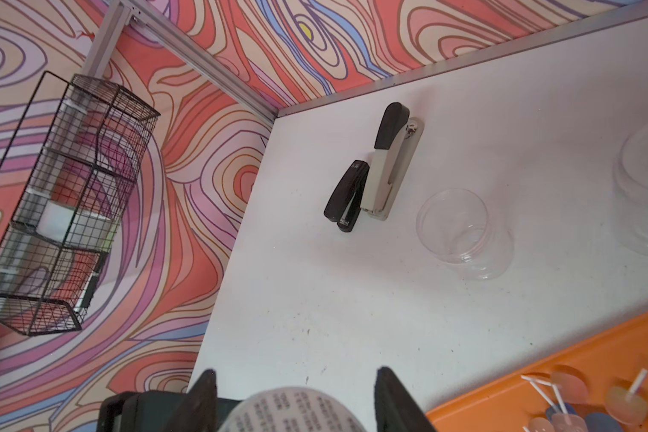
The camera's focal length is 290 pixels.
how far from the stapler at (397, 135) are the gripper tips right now 377 mm
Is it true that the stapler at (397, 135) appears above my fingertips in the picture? yes
